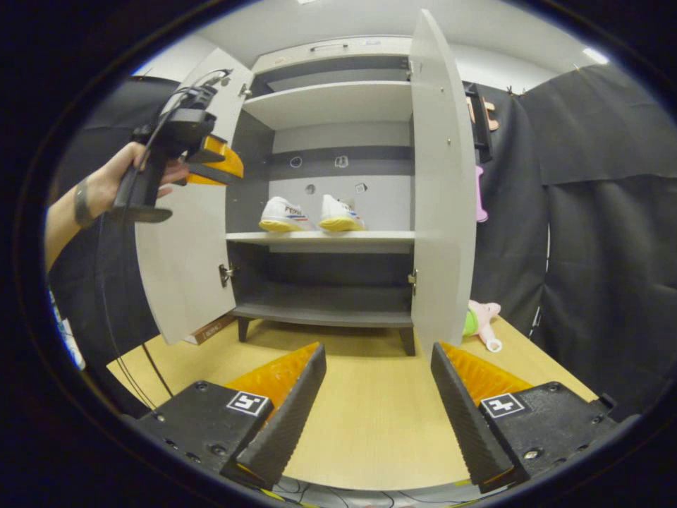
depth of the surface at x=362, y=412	0.306 m.
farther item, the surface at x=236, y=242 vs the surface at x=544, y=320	The surface at x=544, y=320.
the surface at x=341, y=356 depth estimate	0.499 m.
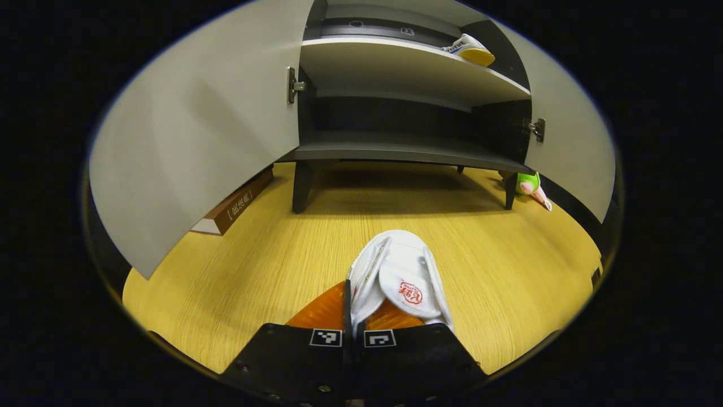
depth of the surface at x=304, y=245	0.239 m.
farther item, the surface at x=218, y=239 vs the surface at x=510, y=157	The surface at x=510, y=157.
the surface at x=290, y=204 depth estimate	0.330 m.
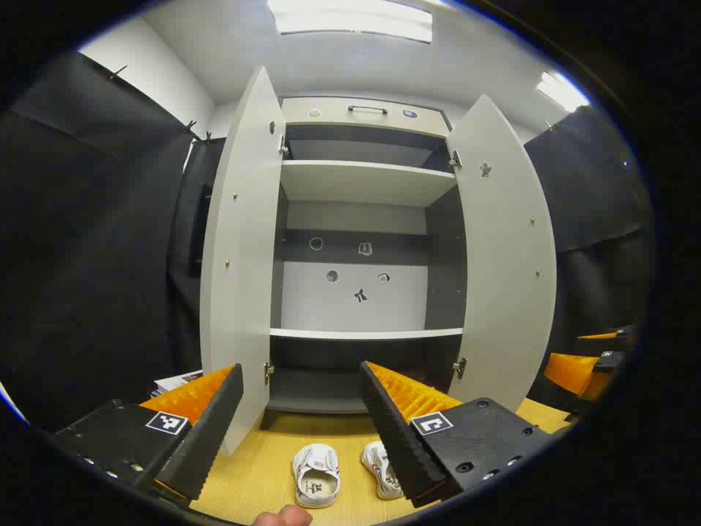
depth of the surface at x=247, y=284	0.302 m.
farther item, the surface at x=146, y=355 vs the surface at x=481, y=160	The surface at x=146, y=355.
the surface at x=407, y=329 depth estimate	0.766 m.
